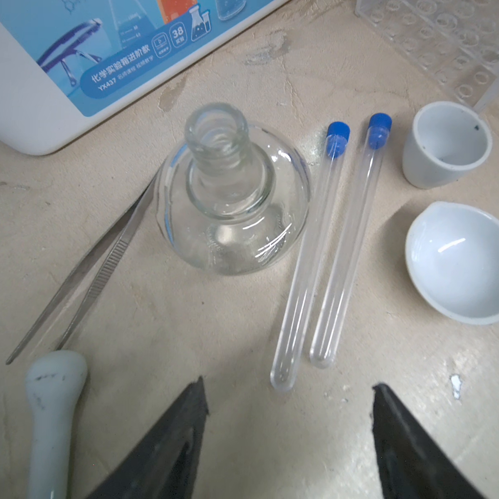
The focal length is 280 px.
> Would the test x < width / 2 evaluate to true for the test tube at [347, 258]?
no
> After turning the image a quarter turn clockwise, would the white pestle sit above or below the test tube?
above
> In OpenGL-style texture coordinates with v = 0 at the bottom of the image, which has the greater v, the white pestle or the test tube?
the test tube
